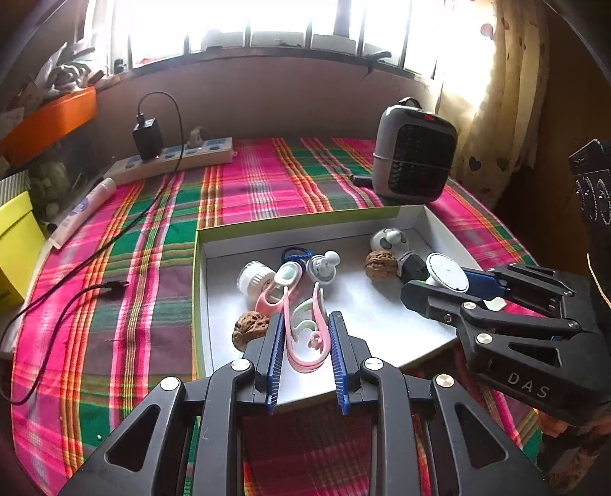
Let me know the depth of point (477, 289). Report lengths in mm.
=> 129
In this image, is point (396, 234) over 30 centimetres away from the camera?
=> nope
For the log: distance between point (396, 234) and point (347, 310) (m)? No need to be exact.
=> 0.09
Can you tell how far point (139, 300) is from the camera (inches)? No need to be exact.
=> 7
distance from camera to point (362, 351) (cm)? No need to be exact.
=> 9
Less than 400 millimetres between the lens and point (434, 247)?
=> yep
